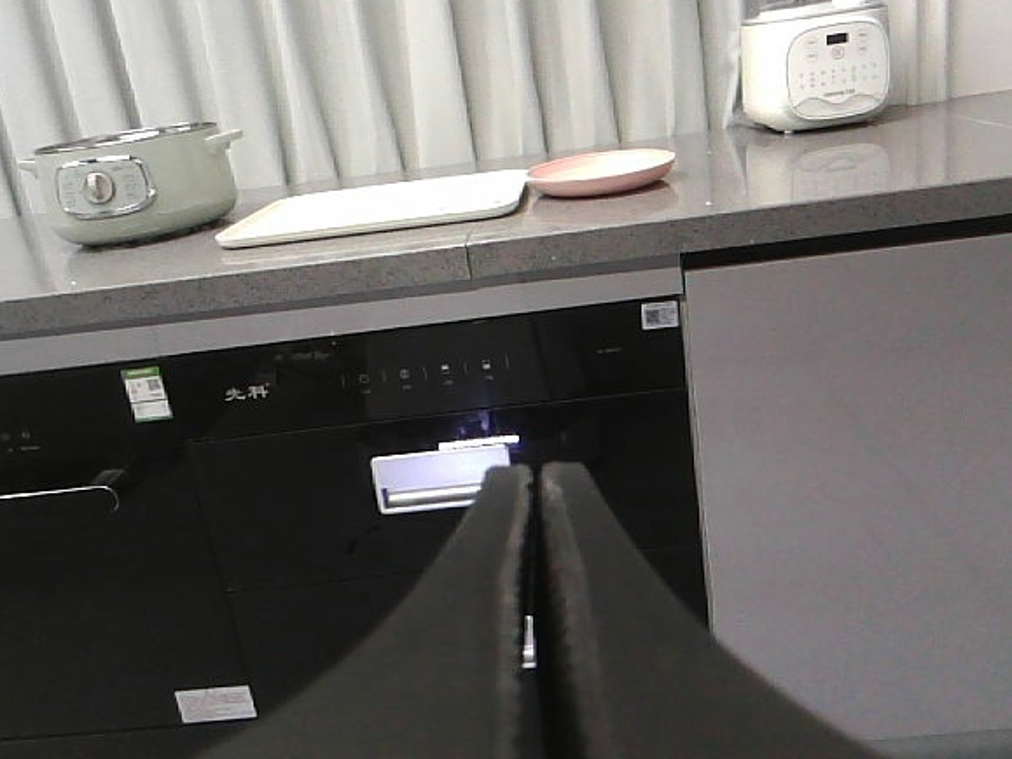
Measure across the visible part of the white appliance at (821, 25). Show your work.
Physical span ≈ 20.5 cm
Opposite edges: (743, 25), (887, 25)
Span in the image = 887 - 743 = 144 px
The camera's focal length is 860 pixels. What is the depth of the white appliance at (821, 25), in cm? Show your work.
Depth = focal length * physical span / span in the image = 860 * 20.5 / 144 = 122.4 cm
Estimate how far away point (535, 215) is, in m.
1.01
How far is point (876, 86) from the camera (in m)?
1.27
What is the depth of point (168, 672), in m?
1.13
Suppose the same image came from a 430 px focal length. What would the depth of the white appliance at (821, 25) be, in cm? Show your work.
Depth = focal length * physical span / span in the image = 430 * 20.5 / 144 = 61.2 cm
